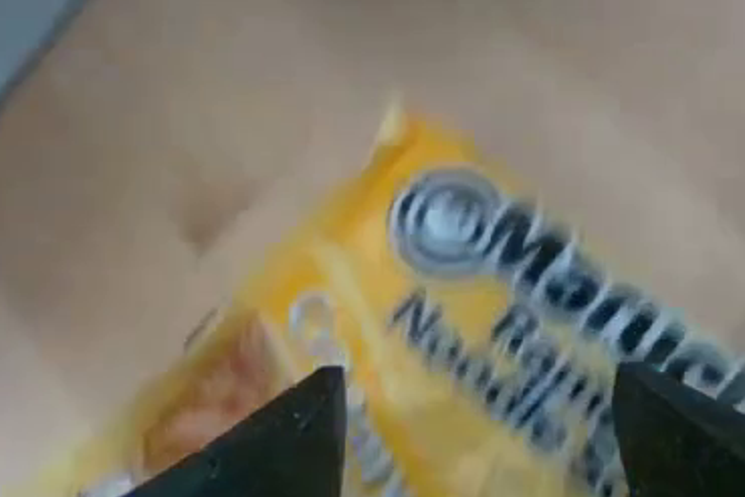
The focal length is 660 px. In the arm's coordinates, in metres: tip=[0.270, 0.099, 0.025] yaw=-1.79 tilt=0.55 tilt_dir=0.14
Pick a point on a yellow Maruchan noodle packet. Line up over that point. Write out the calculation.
Yellow Maruchan noodle packet: at (437, 289)
Spot straight below the gripper: (505, 392)
Offset right in the picture ≈ -0.015 m
Offset up in the picture ≈ 0.022 m
Picture right, in the arm's axes = (cos(yaw), sin(yaw)) = (cos(-1.79), sin(-1.79)) = (-0.217, -0.976)
Picture up, in the arm's axes = (-sin(yaw), cos(yaw)) = (0.976, -0.217)
Move = offset right · picture right + offset up · picture up = -0.015 · (-0.217, -0.976) + 0.022 · (0.976, -0.217) = (0.025, 0.010) m
New position = tip + move = (0.270, 0.099) + (0.025, 0.010) = (0.295, 0.109) m
Distance to move = √(0.025² + 0.010²) = 0.027 m
Lined up before moving (within 0.02 m)? 0.027 ≥ 0.02, so no
